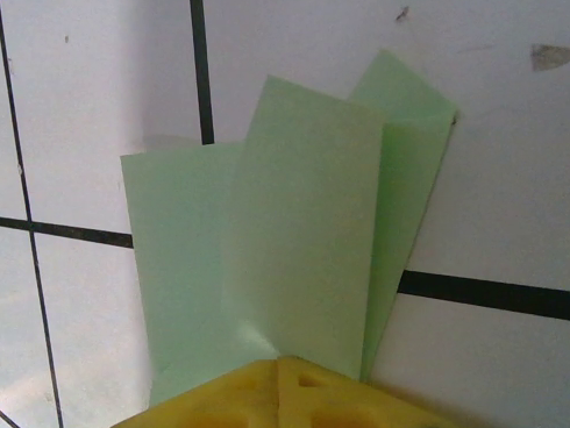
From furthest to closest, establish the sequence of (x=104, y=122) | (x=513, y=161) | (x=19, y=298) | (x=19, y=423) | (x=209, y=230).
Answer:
1. (x=19, y=423)
2. (x=19, y=298)
3. (x=104, y=122)
4. (x=209, y=230)
5. (x=513, y=161)

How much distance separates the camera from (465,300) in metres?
0.069

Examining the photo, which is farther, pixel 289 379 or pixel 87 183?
pixel 87 183

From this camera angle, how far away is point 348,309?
0.260 ft

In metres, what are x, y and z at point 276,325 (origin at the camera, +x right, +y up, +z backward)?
(-0.002, -0.022, -0.089)

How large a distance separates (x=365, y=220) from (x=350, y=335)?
0.021m

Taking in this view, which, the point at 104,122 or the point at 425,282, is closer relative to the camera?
the point at 425,282

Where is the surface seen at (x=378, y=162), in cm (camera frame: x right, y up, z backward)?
(1.4, 0.8, -7.2)

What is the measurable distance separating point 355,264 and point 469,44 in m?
0.037

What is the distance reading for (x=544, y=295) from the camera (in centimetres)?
6.2

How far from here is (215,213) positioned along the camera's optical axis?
0.097 metres

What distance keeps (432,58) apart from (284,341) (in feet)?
0.184

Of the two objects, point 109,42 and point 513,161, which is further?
point 109,42

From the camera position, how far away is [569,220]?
59mm

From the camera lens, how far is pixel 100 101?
0.397ft

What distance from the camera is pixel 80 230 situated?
0.459 ft

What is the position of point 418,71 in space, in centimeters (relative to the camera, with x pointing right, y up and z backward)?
(1.9, 2.1, -6.8)

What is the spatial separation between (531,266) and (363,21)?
1.71 inches

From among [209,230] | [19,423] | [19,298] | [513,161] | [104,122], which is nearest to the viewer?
[513,161]

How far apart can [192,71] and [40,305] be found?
12.1 centimetres

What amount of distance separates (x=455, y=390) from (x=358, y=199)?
0.033 meters

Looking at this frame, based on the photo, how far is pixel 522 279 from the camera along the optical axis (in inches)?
2.51

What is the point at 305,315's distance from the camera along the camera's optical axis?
0.277 feet
